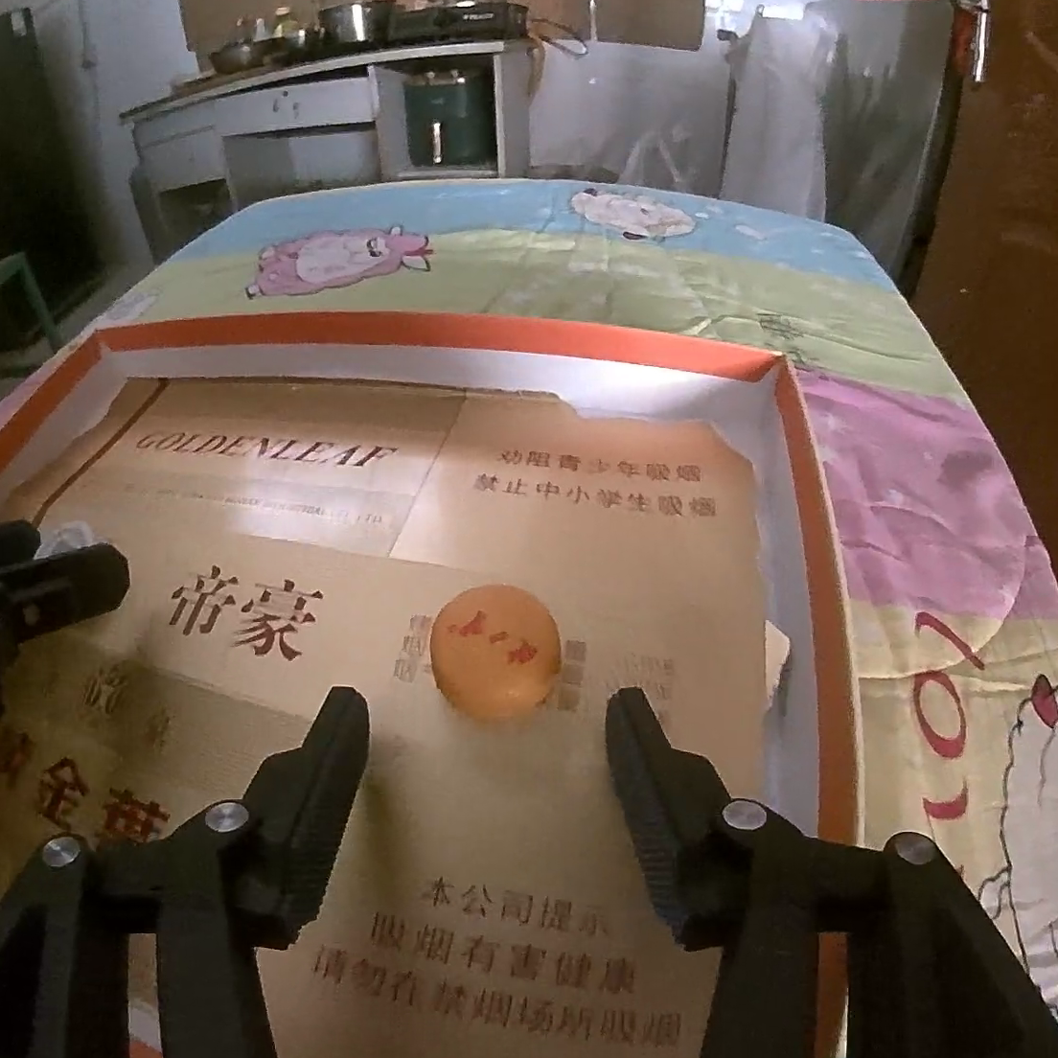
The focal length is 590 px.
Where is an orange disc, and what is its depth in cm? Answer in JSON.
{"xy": [494, 646], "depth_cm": 13.0}
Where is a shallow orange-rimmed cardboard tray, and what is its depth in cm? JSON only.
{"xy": [606, 374], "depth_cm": 19.4}
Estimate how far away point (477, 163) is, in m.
1.35
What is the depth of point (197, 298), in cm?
30.9
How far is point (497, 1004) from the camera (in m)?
0.09
